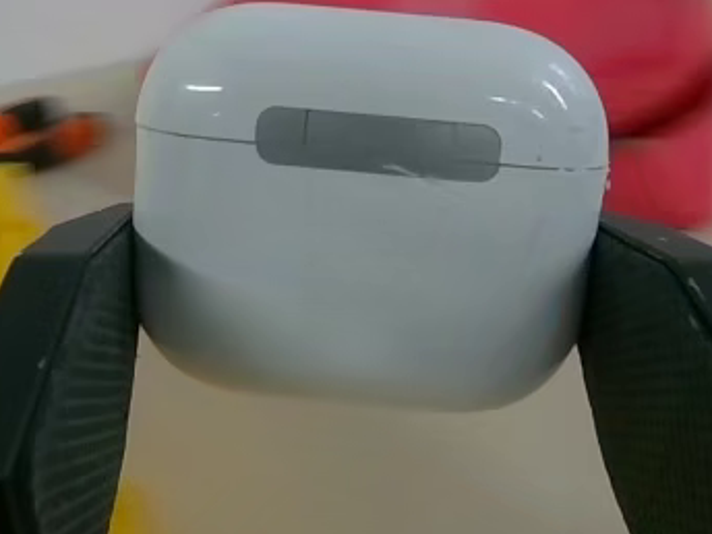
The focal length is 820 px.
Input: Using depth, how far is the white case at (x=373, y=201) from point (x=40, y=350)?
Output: I'd say 37 millimeters.
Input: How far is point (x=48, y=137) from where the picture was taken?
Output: Roughly 373 millimeters.
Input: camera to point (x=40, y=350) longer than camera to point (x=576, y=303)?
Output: no
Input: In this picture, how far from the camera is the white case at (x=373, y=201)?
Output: Depth: 86 millimeters.
